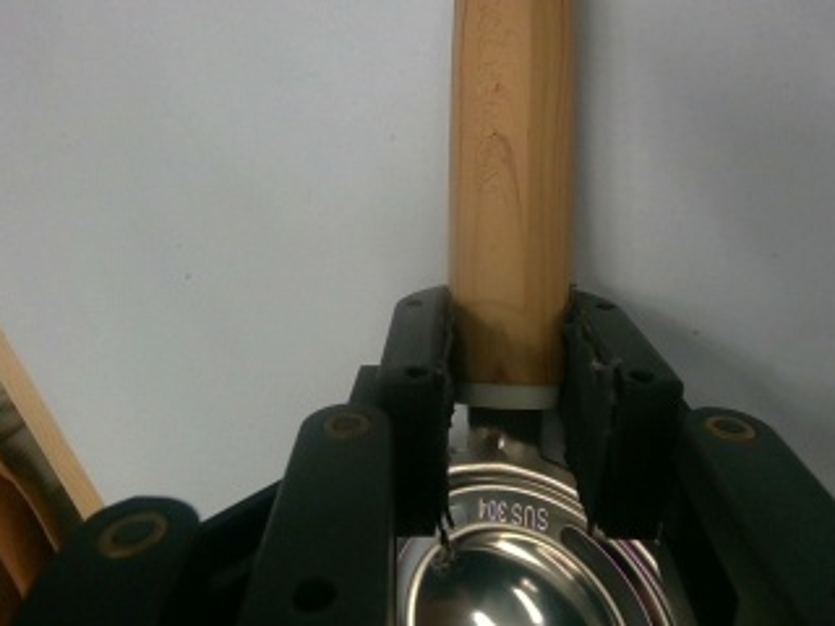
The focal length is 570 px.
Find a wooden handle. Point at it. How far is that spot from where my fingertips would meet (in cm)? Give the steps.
Where the fingertips would meet: pixel (492, 345), depth ≈ 11.2 cm
Wooden handle: pixel (510, 168), depth ≈ 9.1 cm
Ahead = object depth − fingertip depth = 9.1 − 11.2 = -2.1 cm
Right of the fingertips ≈ 0.1 cm
Down from the fingertips ≈ -3.0 cm
Straight-line distance = √(ahead² + right² + down²) = √((-2.1)² + 0.1² + (-3.0)²) = 3.7 cm
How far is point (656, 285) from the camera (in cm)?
10.6
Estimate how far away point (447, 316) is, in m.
0.094
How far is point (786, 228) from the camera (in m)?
0.099
